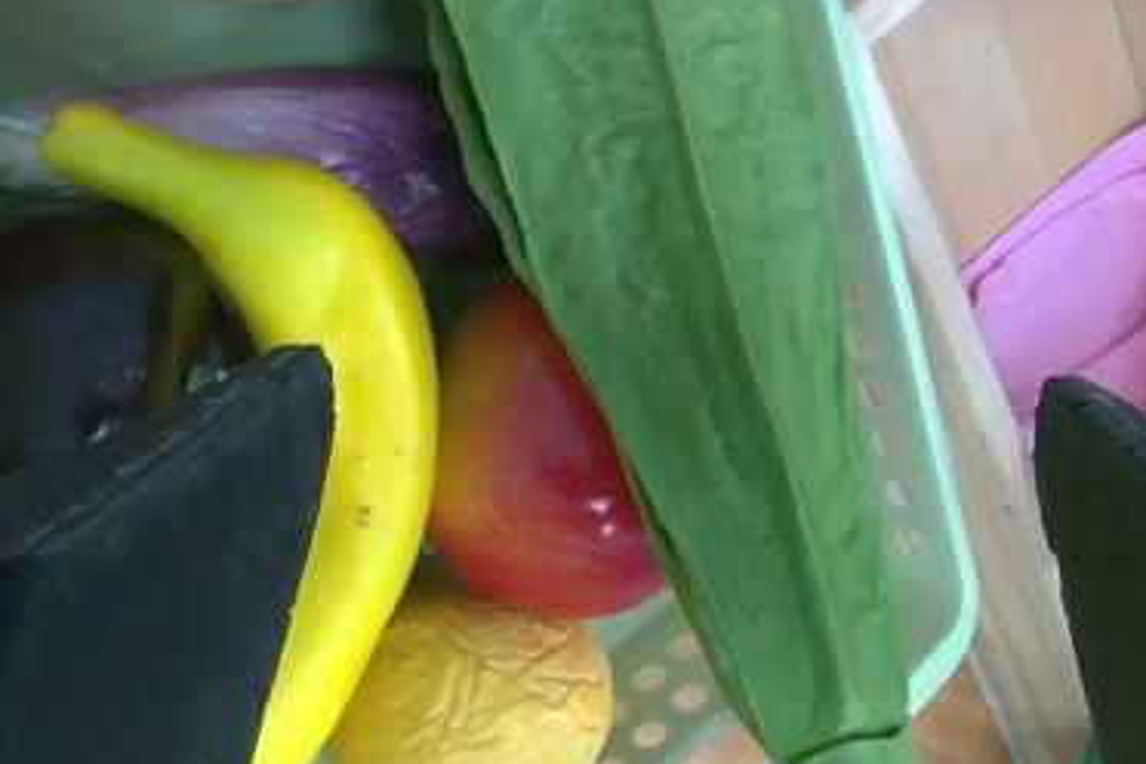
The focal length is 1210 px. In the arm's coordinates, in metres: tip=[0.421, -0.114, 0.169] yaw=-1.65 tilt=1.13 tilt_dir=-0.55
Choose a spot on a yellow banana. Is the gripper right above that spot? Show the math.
Yellow banana: at (306, 257)
Going straight down, the gripper lands at: (215, 355)
Gap right in the image: about -0.005 m (measured in the arm's xy plane; from this camera angle, the point appears right of the landing spot)
Gap up in the image: about 0.020 m
Image right, in the arm's axes = (cos(yaw), sin(yaw)) = (cos(-1.65), sin(-1.65)) = (-0.079, -0.997)
Image up, in the arm's axes = (-sin(yaw), cos(yaw)) = (0.997, -0.079)
Move = gap right * image right + gap up * image up = -0.005 * (-0.079, -0.997) + 0.020 * (0.997, -0.079) = (0.020, 0.003) m
Target = tip + move = (0.421, -0.114) + (0.020, 0.003) = (0.441, -0.111) m
Distance to move = sqrt(0.020^2 + 0.003^2) = 0.02022 m
Lined up (within 0.02 m)? 0.02022 >= 0.02, so no
